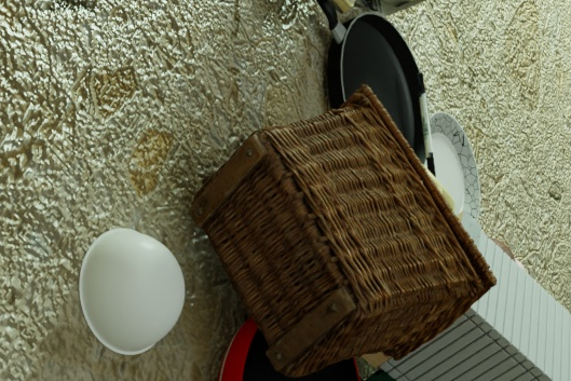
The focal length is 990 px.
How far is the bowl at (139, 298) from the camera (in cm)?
85.0
